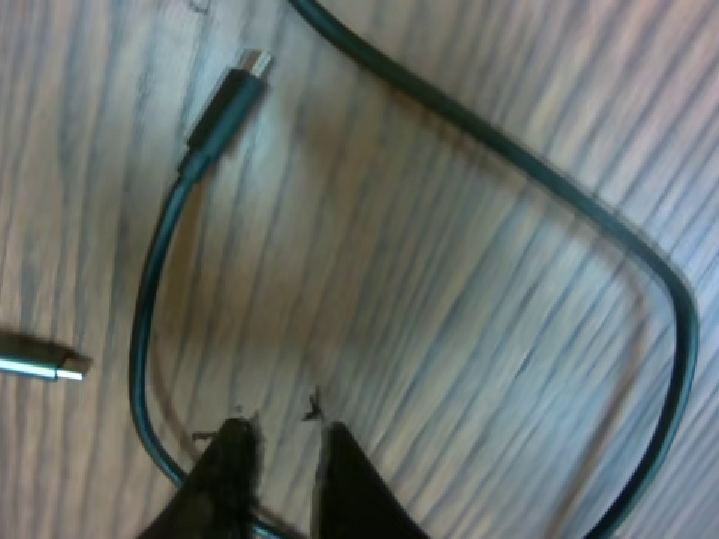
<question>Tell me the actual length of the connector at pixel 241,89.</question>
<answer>3.1 cm</answer>
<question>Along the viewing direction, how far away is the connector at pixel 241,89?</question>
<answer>12.3 cm</answer>
